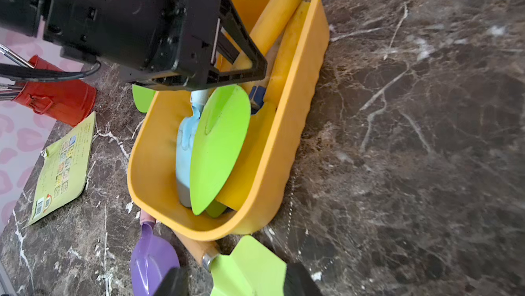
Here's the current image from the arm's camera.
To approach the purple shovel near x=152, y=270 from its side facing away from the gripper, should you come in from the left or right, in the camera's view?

Left

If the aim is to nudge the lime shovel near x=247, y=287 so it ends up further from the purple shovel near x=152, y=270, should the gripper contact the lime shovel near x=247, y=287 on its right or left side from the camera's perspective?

Left

